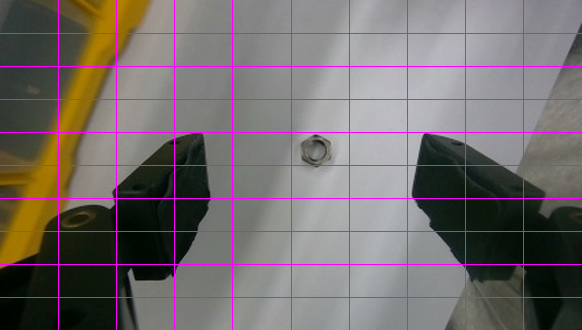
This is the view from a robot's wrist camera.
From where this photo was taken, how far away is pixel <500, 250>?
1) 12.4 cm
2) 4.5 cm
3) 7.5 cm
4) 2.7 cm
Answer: 3)
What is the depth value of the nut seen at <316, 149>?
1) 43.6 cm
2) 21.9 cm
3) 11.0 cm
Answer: 2)
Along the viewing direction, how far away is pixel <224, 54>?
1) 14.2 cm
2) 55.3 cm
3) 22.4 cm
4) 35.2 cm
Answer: 3)
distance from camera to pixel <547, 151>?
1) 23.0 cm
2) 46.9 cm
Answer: 1)
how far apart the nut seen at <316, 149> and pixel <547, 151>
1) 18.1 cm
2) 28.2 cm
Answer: 1)
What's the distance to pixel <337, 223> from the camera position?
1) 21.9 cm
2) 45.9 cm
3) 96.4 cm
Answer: 1)
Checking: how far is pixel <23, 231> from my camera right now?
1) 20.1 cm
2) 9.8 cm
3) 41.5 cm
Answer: 1)
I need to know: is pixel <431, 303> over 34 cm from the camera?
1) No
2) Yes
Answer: 1)
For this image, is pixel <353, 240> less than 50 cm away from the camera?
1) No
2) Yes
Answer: 2)
